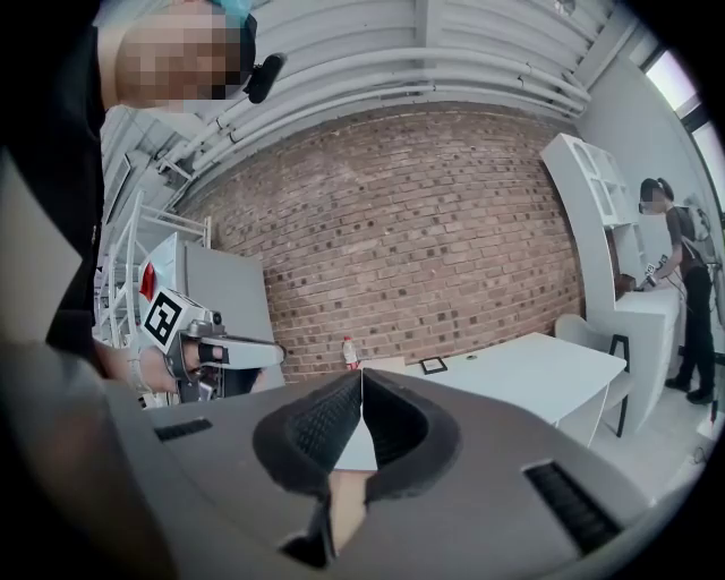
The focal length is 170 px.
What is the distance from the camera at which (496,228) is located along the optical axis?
0.847 m

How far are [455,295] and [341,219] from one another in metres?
0.793

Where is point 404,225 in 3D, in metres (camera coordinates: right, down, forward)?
(0.237, -0.349, 0.929)

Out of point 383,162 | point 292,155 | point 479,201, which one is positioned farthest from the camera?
point 292,155

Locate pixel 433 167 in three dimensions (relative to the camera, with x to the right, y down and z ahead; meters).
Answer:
(0.441, -0.759, 0.907)

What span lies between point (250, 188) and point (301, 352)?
4.248 ft

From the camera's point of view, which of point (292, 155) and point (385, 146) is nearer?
point (385, 146)

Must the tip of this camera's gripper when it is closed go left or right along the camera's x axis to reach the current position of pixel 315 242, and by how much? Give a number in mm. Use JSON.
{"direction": "left", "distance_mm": 284}

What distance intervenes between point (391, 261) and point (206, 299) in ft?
2.973

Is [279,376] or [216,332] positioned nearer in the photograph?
[216,332]

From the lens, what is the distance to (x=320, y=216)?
100.3 cm

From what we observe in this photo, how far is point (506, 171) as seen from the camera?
82.9cm

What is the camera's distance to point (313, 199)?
1013 mm

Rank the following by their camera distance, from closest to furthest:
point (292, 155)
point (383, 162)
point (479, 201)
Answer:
point (479, 201) < point (383, 162) < point (292, 155)

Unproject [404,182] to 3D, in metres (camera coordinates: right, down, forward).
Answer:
(0.253, -0.634, 0.932)

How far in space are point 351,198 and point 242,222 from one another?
85.0 cm

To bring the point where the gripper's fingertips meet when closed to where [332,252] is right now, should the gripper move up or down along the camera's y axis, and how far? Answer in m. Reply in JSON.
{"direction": "up", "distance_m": 0.261}

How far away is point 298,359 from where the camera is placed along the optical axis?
100.8 cm

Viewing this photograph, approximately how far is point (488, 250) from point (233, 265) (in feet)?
4.574

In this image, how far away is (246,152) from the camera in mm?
1115

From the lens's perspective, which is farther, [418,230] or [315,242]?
[315,242]

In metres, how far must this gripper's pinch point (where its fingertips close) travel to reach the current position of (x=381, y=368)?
0.786

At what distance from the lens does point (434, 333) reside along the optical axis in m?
0.893

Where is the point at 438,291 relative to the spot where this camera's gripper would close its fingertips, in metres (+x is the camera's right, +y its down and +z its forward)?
(0.422, -0.029, 0.789)

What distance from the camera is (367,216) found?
37.80 inches

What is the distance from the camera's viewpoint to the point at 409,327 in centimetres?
91.4

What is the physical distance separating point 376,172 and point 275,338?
1248mm
